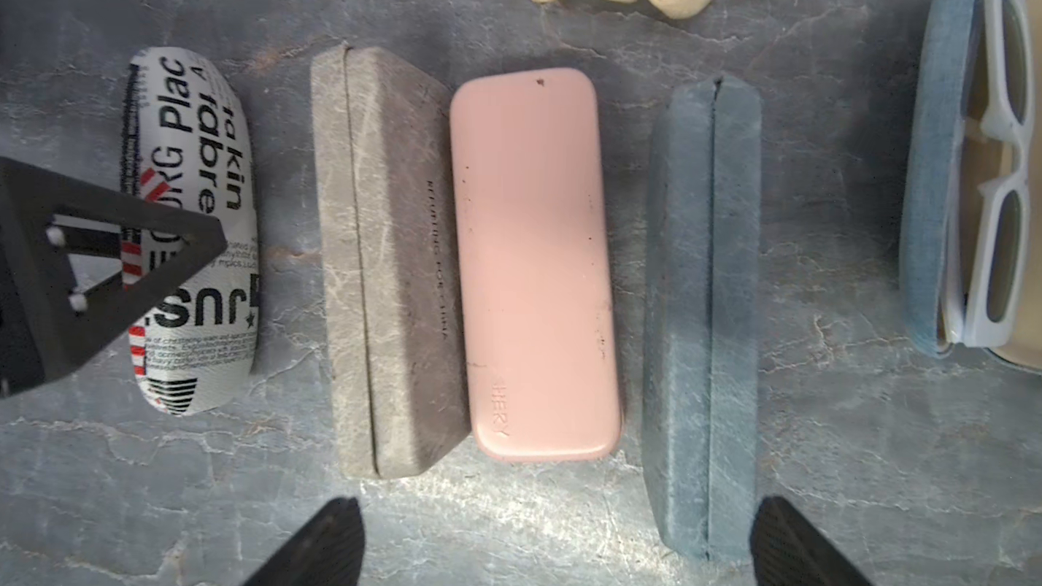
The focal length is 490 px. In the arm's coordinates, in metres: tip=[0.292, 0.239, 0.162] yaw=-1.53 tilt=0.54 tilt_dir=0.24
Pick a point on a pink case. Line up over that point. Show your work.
Pink case: pixel (526, 145)
Spot straight below the gripper: (584, 394)
Gap right in the picture ~ -0.027 m
Gap up in the picture ~ 0.103 m
Picture right, in the arm's axes = (cos(yaw), sin(yaw)) = (cos(-1.53), sin(-1.53)) = (0.041, -0.999)
Picture up, in the arm's axes = (-sin(yaw), cos(yaw)) = (0.999, 0.041)
Move = gap right * picture right + gap up * picture up = -0.027 * (0.041, -0.999) + 0.103 * (0.999, 0.041) = (0.102, 0.031) m
Goal = tip + move = (0.292, 0.239) + (0.102, 0.031) = (0.394, 0.270) m
Length of the move = sqrt(0.102**2 + 0.031**2) = 0.107 m
Lined up before the move (within 0.02 m)? 0.107 >= 0.02, so no
